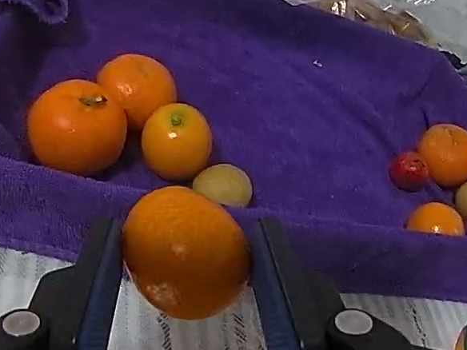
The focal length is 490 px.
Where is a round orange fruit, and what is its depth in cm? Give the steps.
Location: (74, 118)
Endpoints: (28, 115), (126, 137)
Span in the image = √((126 − 28)² + (137 − 115)²) = 100 px
True span ≈ 4.2 cm
Distance from the camera = focal length × true span / span in the image = 490 × 4.2 / 100 = 20.6 cm
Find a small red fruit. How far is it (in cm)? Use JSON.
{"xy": [408, 169], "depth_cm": 26.6}
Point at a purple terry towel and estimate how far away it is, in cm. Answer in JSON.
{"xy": [310, 101], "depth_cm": 31.5}
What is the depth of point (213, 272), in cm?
11.2
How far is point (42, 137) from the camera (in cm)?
19.2
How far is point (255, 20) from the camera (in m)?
0.346
